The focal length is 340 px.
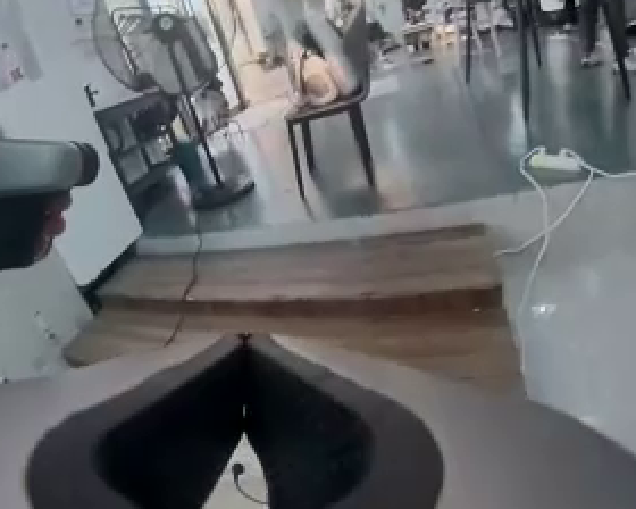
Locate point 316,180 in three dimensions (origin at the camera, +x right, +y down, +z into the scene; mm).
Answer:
(0, -409, 1905)

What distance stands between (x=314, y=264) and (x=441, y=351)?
0.591m

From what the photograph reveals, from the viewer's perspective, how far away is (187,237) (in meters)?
1.723

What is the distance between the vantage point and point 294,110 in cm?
151.0

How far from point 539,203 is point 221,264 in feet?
4.510

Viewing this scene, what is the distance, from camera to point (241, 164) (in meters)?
2.524

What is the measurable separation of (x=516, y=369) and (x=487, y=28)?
426.5 cm

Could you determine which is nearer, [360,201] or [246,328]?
[246,328]

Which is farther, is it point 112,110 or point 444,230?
point 112,110

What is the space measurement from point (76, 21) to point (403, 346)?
9.462 ft

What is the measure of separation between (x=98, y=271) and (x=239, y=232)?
790mm

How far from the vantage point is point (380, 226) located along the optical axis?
146.2cm

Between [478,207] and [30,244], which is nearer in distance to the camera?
[30,244]

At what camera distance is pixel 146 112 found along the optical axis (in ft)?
7.794

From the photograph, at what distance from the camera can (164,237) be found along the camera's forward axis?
1.782 metres

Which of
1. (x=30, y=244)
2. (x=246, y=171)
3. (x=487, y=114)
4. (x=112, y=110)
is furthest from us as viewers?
(x=246, y=171)

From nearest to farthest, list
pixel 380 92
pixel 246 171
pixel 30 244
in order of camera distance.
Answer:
pixel 30 244 → pixel 246 171 → pixel 380 92

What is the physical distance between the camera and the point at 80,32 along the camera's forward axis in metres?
1.774

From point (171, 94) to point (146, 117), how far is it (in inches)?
11.28

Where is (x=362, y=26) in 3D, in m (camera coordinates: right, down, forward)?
(0.218, -0.907, 1.208)

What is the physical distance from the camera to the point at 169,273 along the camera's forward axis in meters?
1.637

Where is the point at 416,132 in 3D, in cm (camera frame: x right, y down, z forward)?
(64.6, -73.9, 208.7)

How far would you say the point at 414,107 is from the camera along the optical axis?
2.557 m
